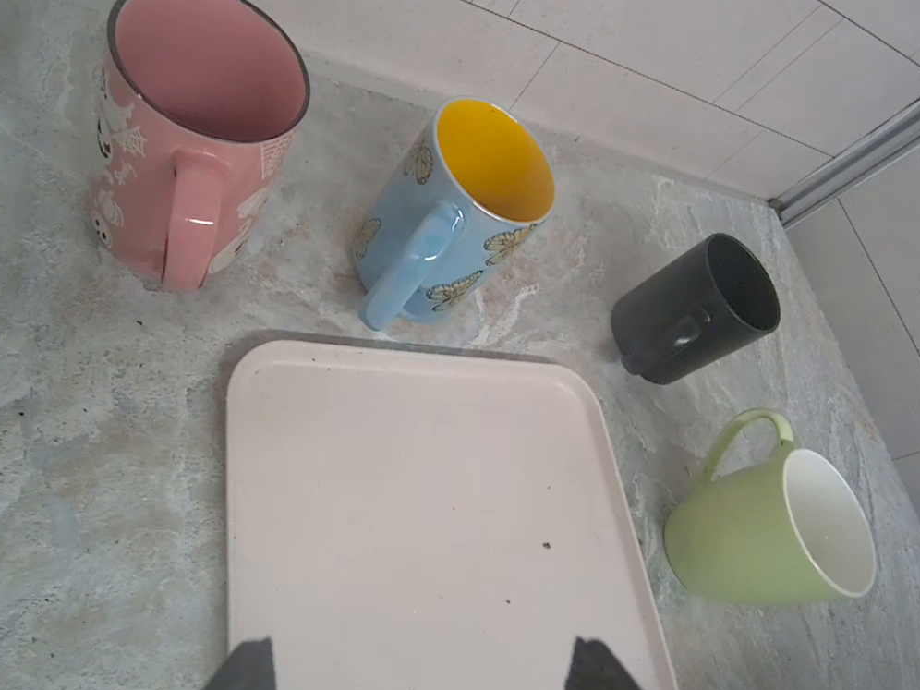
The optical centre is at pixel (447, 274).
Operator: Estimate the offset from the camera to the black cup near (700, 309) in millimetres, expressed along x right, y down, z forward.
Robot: (204, -4, 451)
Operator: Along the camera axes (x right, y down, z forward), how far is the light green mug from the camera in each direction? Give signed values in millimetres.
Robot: (208, 121, 369)
